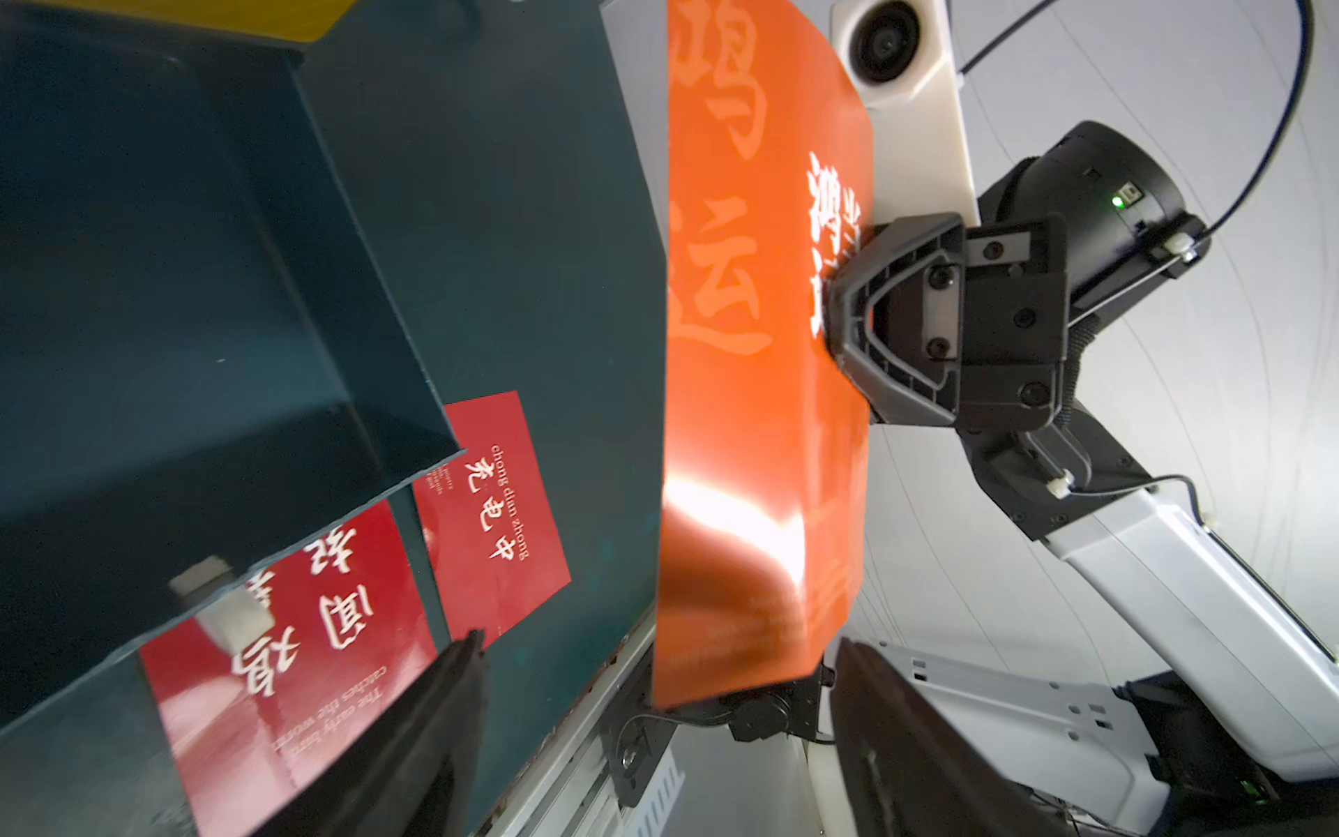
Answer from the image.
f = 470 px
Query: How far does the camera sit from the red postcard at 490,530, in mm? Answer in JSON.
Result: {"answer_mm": 296}
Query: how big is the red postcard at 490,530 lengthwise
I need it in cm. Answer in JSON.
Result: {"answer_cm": 13.6}
